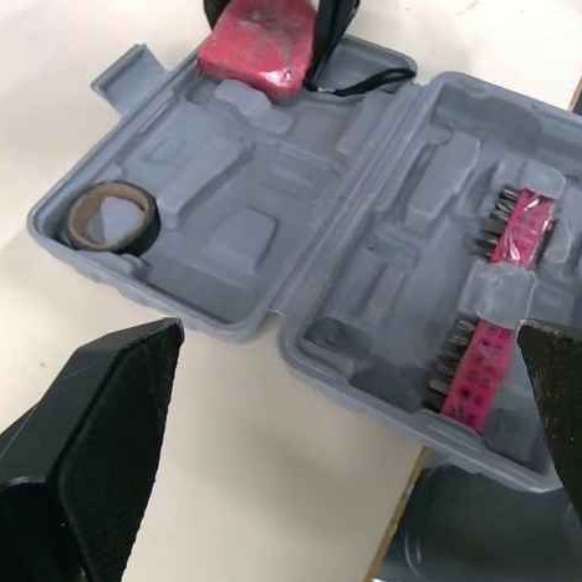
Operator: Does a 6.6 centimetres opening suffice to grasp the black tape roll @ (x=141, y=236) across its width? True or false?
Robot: True.
